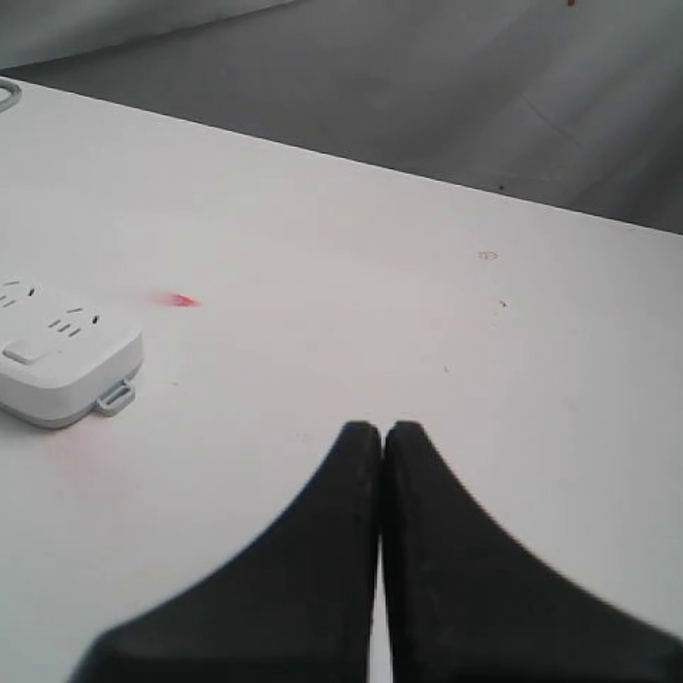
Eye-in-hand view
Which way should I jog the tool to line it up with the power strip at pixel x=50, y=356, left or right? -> left
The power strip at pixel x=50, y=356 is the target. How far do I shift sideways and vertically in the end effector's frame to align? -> left 6.0 in / down 2.5 in
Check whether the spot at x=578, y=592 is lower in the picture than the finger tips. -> yes
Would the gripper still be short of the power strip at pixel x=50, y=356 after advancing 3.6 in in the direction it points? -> yes
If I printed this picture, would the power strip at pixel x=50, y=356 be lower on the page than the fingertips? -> no
